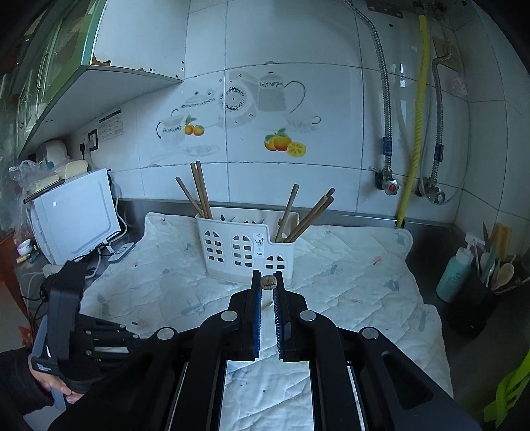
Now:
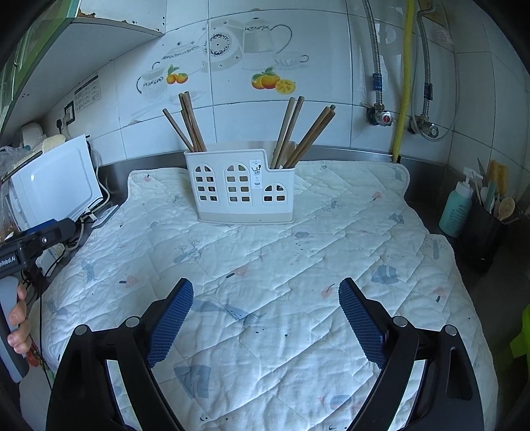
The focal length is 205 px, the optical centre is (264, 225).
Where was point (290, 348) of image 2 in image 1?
[266, 401]
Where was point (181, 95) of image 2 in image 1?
[193, 167]
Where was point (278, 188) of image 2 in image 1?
[279, 258]
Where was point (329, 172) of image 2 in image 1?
[332, 237]
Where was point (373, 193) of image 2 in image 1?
[374, 257]
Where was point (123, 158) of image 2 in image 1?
[142, 196]
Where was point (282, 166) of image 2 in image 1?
[283, 240]
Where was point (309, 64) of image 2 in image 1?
[321, 126]
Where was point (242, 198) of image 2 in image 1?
[246, 263]
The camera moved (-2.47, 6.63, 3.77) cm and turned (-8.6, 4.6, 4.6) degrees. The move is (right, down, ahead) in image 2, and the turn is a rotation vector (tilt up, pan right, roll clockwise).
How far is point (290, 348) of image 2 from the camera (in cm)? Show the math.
Match in image 1: (266, 401)
Lens distortion: too large to triangulate
Depth by eye ≈ 18.5 cm
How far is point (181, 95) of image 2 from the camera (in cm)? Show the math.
Match in image 1: (193, 167)
Lens distortion: too large to triangulate
Depth by eye ≈ 24.9 cm
